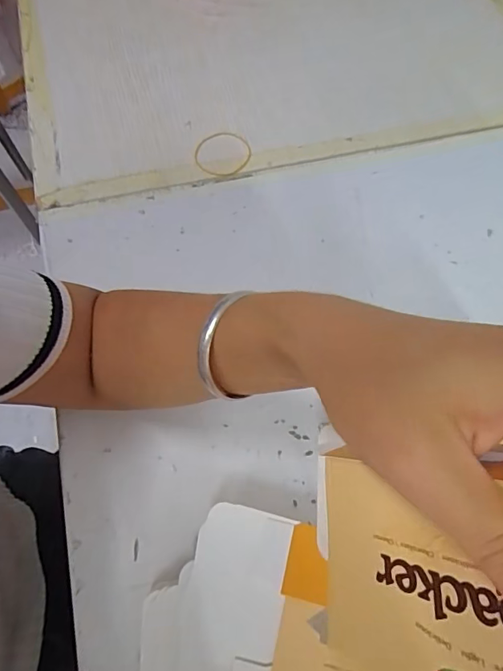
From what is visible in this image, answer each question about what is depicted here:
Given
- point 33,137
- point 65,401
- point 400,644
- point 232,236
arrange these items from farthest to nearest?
point 33,137
point 232,236
point 65,401
point 400,644

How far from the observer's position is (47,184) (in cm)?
44.5

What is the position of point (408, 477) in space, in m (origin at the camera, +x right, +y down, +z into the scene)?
(0.042, 0.037, 0.120)

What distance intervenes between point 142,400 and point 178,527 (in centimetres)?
8.9

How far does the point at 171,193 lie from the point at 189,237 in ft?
0.184

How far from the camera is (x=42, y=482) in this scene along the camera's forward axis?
1.512ft

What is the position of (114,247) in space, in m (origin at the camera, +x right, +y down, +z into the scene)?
(-0.128, -0.085, 0.428)

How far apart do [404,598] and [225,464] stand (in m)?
0.185

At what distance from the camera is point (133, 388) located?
26.9cm

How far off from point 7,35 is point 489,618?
6.415 ft

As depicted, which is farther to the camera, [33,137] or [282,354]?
[33,137]

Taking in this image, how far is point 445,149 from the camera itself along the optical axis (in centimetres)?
48.0

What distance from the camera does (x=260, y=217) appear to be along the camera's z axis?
1.415ft

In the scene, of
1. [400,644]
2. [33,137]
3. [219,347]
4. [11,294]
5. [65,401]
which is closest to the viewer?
[400,644]

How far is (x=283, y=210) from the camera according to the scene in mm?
434

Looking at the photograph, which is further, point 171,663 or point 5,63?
point 5,63

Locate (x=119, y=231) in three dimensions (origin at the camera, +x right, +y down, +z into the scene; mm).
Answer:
(-123, -99, 424)

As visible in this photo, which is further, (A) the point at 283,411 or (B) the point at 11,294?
(A) the point at 283,411

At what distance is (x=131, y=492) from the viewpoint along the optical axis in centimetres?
31.5

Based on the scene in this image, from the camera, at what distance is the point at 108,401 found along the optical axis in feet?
0.968

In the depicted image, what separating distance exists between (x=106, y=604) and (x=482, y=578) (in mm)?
239

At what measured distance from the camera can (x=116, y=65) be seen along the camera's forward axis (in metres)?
0.537

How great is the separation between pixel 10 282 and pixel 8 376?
49mm
